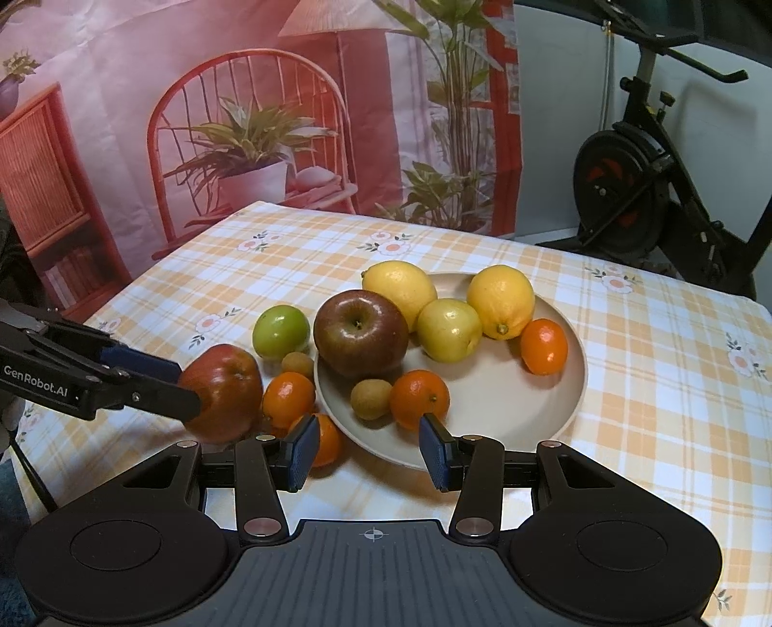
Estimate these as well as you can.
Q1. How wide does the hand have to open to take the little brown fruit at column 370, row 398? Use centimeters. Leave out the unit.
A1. 2.5

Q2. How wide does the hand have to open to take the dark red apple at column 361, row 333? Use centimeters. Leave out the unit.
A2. 6.3

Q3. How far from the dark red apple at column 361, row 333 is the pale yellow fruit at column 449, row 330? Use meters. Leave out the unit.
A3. 0.061

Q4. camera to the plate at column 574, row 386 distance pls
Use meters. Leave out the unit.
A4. 0.210

